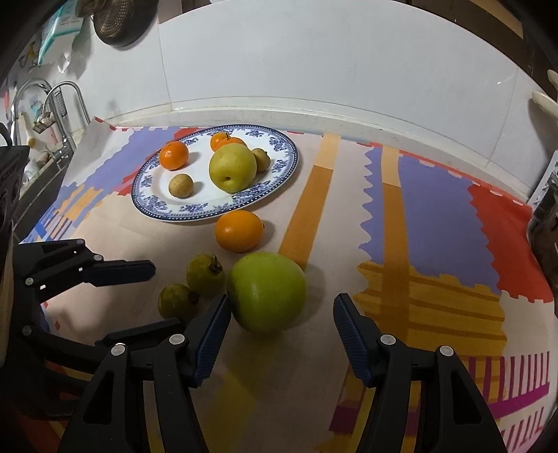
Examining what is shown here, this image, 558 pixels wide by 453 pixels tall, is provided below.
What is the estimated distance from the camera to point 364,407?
3.81 inches

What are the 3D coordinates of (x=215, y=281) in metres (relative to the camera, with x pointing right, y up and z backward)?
(-0.045, -0.028, -0.138)

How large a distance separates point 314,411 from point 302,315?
6.7cm

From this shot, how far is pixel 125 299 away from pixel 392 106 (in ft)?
1.257

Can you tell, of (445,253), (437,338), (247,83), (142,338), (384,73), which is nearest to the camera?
(142,338)

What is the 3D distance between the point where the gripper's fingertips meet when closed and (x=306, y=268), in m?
0.041

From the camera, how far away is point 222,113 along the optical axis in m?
0.309

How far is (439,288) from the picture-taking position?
0.146 m

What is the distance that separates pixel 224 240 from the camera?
160 mm

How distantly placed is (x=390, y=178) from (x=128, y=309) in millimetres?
315

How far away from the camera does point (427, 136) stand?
23.4 centimetres

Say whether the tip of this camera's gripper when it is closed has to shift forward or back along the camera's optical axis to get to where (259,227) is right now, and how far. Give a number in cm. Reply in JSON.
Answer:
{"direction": "forward", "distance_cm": 3.6}

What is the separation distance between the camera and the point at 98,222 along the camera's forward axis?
202 millimetres

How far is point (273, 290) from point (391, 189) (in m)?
0.199

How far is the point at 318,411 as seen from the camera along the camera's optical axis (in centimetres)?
9.8

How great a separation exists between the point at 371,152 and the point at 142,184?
1.029 feet

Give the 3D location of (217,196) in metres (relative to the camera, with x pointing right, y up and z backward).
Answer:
(-0.069, 0.046, -0.216)

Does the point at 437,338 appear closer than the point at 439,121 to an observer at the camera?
Yes

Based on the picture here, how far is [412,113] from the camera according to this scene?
22.4 cm

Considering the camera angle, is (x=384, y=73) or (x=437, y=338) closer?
(x=437, y=338)

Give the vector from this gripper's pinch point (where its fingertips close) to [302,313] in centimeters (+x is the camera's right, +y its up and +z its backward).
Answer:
(1.3, -1.4, -1.2)

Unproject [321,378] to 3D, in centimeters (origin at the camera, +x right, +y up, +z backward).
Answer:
(2.4, -8.7, -11.2)

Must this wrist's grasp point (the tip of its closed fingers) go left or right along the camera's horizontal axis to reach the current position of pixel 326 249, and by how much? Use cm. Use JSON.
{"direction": "right", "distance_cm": 3.5}

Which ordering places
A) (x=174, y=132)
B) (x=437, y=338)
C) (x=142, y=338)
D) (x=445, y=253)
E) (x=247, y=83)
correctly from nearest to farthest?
1. (x=142, y=338)
2. (x=437, y=338)
3. (x=445, y=253)
4. (x=247, y=83)
5. (x=174, y=132)

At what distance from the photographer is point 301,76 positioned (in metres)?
0.241

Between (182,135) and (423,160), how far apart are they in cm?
40.5

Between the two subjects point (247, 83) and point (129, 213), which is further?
point (247, 83)
